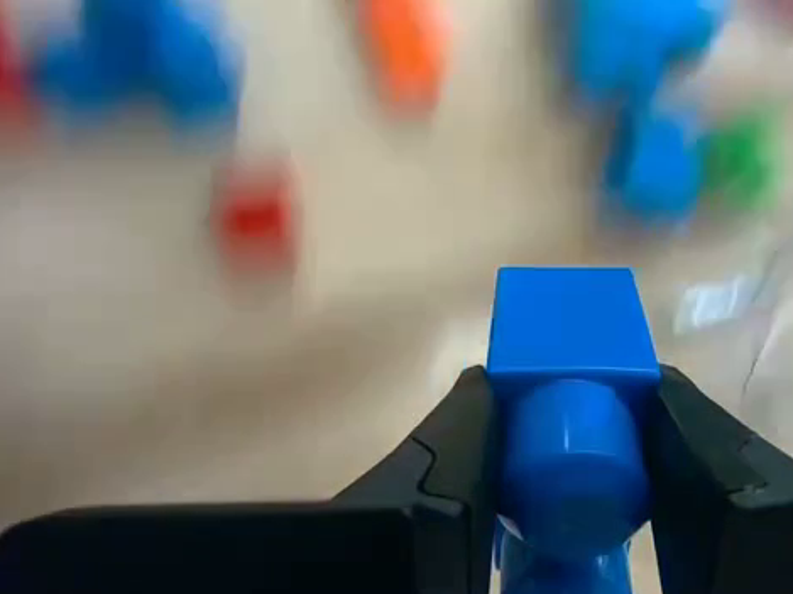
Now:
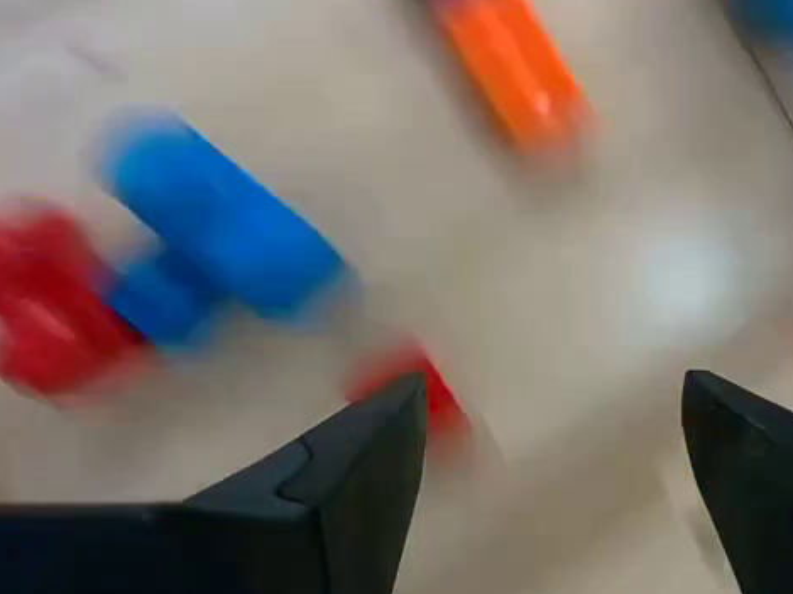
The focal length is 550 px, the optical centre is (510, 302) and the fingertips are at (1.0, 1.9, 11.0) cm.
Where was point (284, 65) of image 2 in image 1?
out of view
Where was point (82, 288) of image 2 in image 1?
[2, 33]
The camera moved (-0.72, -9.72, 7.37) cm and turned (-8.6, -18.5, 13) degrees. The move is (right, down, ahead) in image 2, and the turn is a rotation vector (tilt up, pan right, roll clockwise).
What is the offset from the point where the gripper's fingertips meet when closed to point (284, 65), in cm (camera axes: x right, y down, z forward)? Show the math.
In image 1: out of view, so can't triangulate
Estimated depth ≈ 21.1 cm
Right of the camera ≈ -8.8 cm
Down from the camera ≈ -9.2 cm
Offset = (right, down, depth) - fingertips = (-8.8, -9.2, 21.1) - (1.0, 1.9, 11.0) = (-9.8, -11.1, 10.1) cm
Between the fingers? no
